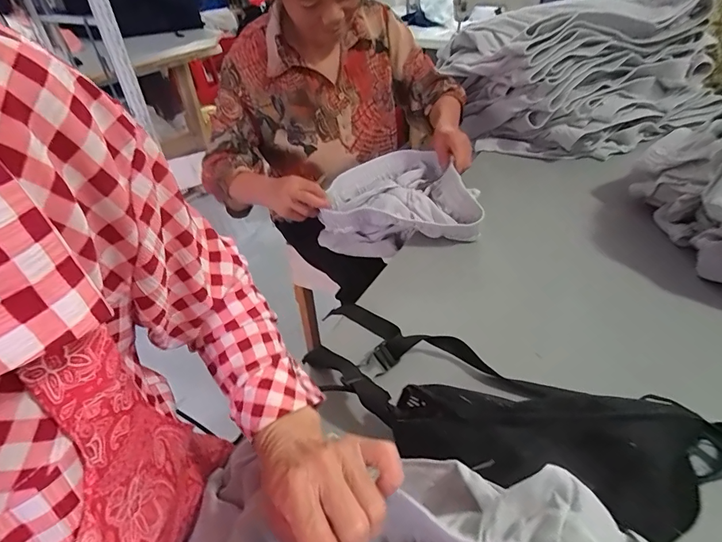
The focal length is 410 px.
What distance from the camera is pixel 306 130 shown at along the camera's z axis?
2.814ft

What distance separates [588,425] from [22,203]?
394mm

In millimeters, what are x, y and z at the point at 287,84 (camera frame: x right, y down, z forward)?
(-146, -368, 809)

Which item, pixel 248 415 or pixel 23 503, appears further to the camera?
pixel 248 415

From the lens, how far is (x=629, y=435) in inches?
13.10

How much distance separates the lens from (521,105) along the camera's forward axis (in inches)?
34.43

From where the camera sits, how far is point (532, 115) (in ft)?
2.80

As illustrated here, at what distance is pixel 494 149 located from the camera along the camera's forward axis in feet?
3.07

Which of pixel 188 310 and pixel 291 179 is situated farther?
pixel 291 179

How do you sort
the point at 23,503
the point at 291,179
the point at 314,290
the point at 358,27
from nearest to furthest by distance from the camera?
the point at 23,503 → the point at 291,179 → the point at 358,27 → the point at 314,290

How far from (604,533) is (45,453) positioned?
29.5 cm

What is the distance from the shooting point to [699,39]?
827mm

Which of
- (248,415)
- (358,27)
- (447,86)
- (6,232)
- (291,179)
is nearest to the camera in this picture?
(6,232)

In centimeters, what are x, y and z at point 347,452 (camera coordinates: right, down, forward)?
(-0.9, 11.8, 26.6)

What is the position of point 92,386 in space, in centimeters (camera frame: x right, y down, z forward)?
(-13.0, 5.6, 19.7)

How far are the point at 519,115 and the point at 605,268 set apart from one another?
1.352 ft

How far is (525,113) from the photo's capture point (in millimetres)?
870

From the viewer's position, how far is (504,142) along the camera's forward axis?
0.95m

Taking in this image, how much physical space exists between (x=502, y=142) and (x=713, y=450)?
2.399ft

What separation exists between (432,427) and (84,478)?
0.853 ft

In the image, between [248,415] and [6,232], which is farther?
[248,415]

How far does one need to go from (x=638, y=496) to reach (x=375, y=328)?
315mm

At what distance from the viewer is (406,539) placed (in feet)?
0.90
